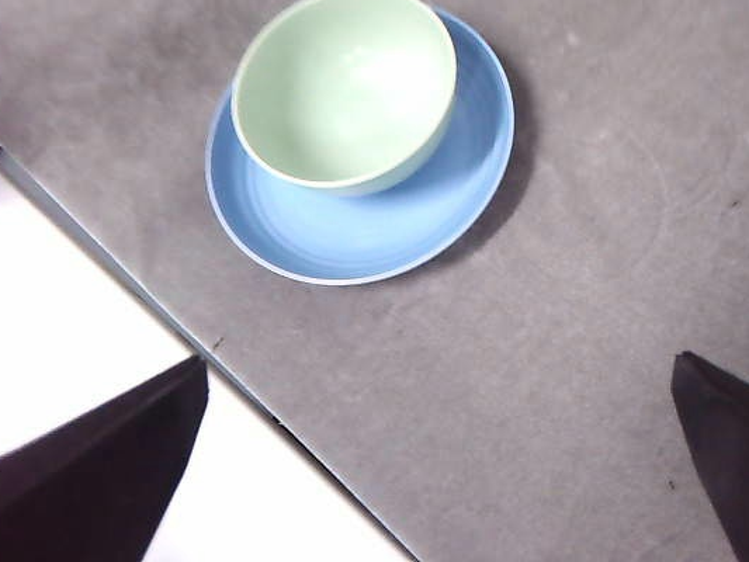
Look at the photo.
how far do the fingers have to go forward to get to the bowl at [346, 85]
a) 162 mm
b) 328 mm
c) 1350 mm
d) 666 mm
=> b) 328 mm
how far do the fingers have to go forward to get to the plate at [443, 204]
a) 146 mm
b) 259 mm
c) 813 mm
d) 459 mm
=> b) 259 mm
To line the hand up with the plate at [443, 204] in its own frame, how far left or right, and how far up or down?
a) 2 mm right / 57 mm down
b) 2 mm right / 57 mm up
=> a) 2 mm right / 57 mm down
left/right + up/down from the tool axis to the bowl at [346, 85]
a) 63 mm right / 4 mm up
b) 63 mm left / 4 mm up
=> b) 63 mm left / 4 mm up
